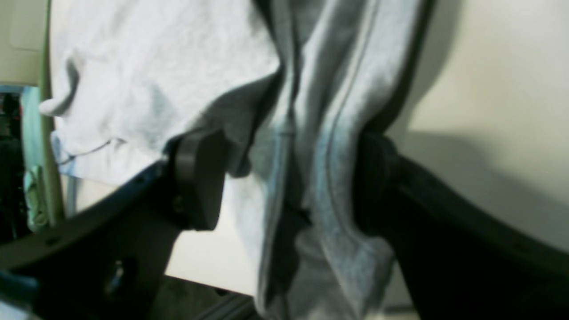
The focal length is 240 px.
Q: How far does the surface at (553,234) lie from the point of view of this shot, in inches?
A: approx. 2.9 in
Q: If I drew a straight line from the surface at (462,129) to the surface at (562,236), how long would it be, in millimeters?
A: approx. 43 mm
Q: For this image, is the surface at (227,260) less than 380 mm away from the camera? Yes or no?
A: yes
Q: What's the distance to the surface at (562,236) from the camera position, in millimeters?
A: approx. 72 mm
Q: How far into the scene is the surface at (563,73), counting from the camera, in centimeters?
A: approx. 6.8 cm
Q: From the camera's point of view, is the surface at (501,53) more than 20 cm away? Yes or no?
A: no
